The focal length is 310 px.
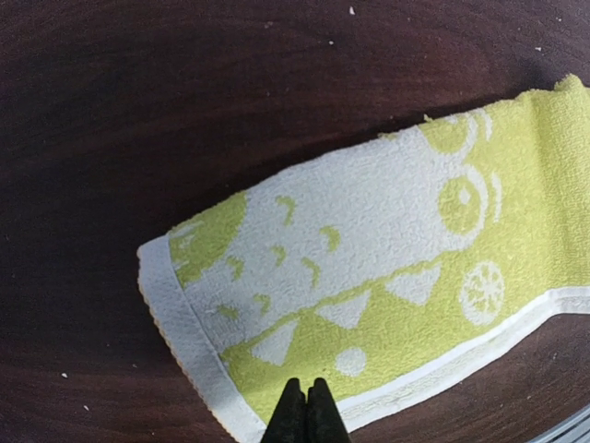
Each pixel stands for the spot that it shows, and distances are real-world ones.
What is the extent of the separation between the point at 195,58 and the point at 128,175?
58 millimetres

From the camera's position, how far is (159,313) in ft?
0.37

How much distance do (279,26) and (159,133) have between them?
0.07 m

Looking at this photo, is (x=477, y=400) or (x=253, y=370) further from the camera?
(x=477, y=400)

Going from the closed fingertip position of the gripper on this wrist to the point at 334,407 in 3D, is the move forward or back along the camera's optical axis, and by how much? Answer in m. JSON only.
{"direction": "back", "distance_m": 0.020}

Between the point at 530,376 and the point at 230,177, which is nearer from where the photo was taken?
the point at 230,177

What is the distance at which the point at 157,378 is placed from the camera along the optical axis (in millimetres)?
128

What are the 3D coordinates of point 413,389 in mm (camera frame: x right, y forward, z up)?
(55, 134, -79)

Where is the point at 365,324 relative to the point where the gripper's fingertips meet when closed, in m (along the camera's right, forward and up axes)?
(0.025, 0.032, 0.013)

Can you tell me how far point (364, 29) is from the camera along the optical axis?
0.12 meters

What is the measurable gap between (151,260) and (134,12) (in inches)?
4.64

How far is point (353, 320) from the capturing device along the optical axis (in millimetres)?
125

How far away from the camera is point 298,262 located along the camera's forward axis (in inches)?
4.73

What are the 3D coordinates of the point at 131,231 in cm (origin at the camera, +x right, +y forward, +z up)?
(-7.4, 12.0, 0.0)

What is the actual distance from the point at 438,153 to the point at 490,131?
0.111 ft

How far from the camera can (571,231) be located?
0.13m

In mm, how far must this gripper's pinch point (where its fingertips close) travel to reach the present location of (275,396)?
34

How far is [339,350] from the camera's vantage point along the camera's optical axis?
0.410 feet

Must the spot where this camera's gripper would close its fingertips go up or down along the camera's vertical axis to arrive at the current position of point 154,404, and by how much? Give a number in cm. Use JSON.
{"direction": "down", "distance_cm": 3.6}

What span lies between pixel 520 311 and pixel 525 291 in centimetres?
1.2

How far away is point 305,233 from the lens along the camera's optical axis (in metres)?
0.12

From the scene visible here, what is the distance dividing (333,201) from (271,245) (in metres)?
0.03

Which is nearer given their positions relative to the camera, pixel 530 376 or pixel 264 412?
pixel 264 412

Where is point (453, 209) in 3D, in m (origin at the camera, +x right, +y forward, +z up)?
(0.066, 0.125, 0.009)

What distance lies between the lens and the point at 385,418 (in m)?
0.14
